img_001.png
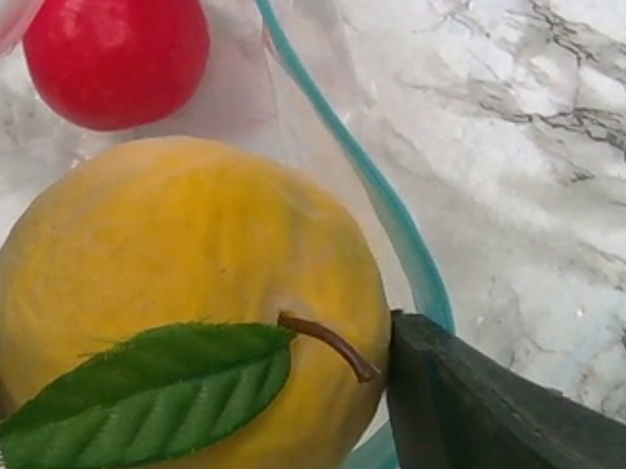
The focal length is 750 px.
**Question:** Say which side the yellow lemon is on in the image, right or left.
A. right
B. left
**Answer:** B.

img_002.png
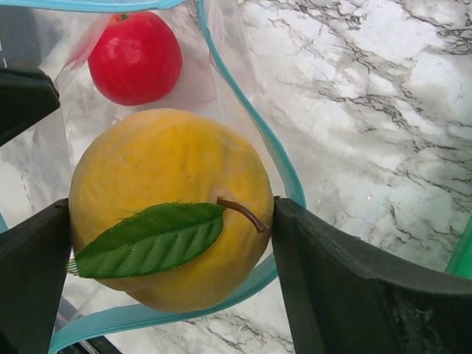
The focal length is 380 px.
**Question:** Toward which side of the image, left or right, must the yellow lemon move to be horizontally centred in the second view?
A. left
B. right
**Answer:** B.

